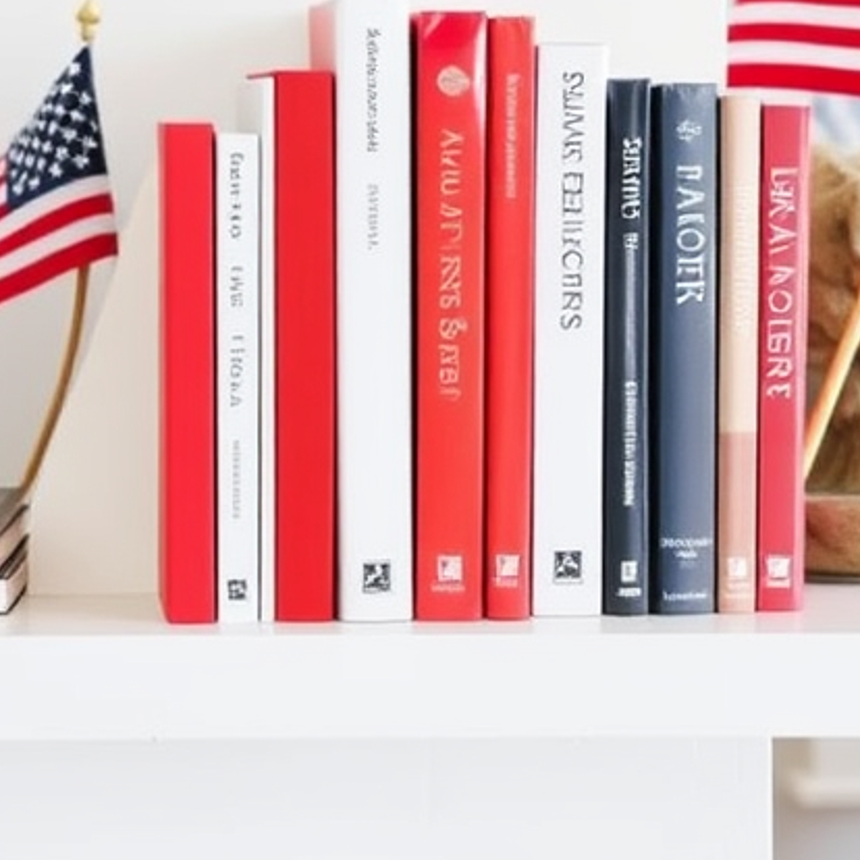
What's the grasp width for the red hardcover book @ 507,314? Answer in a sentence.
The physical width of the red hardcover book @ 507,314 comes out to 0.02 m.
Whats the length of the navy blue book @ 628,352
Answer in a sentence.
In the real world, the longest dimension of the navy blue book @ 628,352 is about 0.22 m.
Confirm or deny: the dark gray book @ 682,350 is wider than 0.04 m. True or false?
False
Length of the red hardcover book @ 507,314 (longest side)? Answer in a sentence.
In the real world, the longest dimension of the red hardcover book @ 507,314 is about 0.24 m.
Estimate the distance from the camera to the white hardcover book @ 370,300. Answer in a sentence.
The white hardcover book @ 370,300 appears at a camera distance of 1.34 m.
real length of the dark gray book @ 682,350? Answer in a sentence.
In real life, the dark gray book @ 682,350 is about 0.22 m long.
